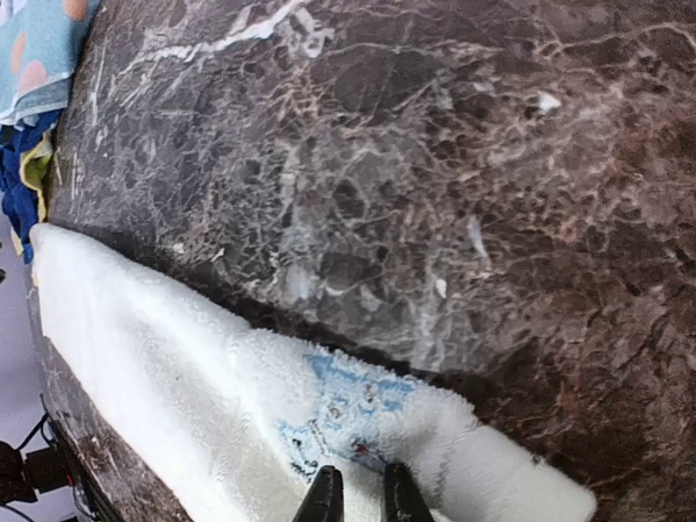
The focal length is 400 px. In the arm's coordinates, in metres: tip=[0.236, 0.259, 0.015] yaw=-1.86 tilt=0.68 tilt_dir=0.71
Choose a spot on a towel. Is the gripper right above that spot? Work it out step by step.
Towel: pixel (234, 409)
Spot straight below the gripper: (378, 469)
Offset right in the picture: about -0.054 m
Offset up in the picture: about 0.005 m
Picture right, in the arm's axes = (cos(yaw), sin(yaw)) = (cos(-1.86), sin(-1.86)) = (-0.285, -0.958)
Picture up, in the arm's axes = (-sin(yaw), cos(yaw)) = (0.958, -0.285)
Move = offset right * picture right + offset up * picture up = -0.054 * (-0.285, -0.958) + 0.005 * (0.958, -0.285) = (0.020, 0.050) m
Target = tip + move = (0.236, 0.259) + (0.020, 0.050) = (0.256, 0.309) m
Length of the move = sqrt(0.020^2 + 0.050^2) = 0.054 m
Lined up (within 0.02 m)? 0.054 >= 0.02, so no
